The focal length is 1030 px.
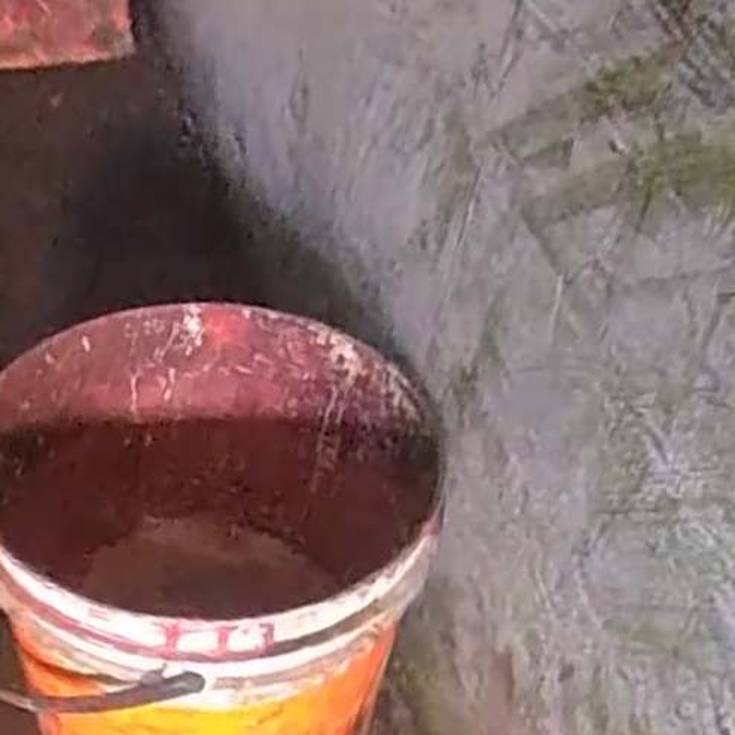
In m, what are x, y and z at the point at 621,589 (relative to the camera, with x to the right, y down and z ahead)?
(0.075, 0.069, 0.325)

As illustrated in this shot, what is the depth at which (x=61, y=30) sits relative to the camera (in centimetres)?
114.6

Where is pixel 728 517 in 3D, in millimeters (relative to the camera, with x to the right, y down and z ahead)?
(88, 39, 274)

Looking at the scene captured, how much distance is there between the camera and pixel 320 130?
601mm

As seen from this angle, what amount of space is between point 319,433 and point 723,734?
27.7cm

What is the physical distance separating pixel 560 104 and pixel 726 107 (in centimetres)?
8.1

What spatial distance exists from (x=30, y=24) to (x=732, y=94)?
103.3 cm

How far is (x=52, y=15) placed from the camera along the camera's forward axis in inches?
44.60

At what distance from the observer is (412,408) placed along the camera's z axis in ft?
1.512

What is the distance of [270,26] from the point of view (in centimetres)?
71.4

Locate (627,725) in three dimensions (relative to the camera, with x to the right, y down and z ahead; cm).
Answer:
(7.9, 11.2, 33.0)

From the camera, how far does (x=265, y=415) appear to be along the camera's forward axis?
52.6 centimetres

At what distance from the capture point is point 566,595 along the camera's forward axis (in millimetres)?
359

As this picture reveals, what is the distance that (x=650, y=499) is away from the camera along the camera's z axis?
30.4 centimetres

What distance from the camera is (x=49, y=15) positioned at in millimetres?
1135

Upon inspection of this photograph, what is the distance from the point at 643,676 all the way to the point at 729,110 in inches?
6.31

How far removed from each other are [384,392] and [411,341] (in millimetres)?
26
